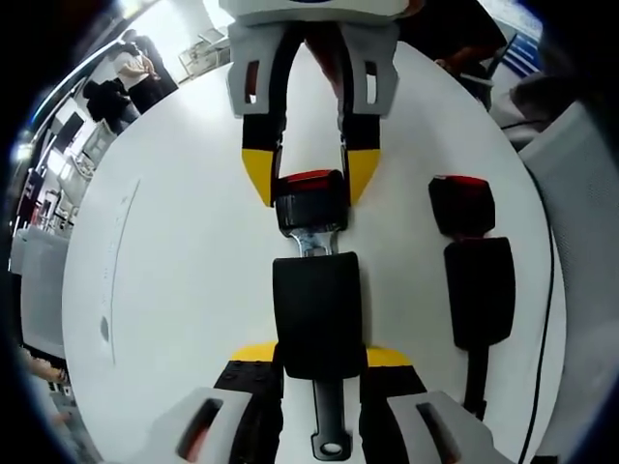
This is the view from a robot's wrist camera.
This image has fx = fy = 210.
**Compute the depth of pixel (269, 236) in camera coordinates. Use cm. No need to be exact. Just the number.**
16

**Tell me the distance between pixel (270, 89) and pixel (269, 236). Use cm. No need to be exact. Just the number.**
11

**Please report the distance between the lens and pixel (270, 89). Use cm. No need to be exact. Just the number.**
9

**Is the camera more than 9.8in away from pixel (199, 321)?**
Nope

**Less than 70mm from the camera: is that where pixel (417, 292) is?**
Nope

